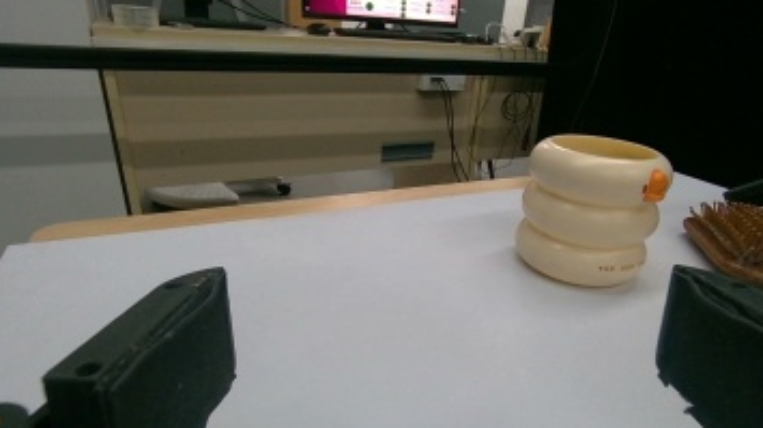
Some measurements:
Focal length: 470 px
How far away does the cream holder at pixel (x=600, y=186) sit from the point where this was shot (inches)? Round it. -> 13 inches
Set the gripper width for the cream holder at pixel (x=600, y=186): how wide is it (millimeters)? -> 99 millimeters
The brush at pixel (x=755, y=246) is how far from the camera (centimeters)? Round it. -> 38 centimeters
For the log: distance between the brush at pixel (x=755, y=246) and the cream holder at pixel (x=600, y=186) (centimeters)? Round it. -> 17 centimeters
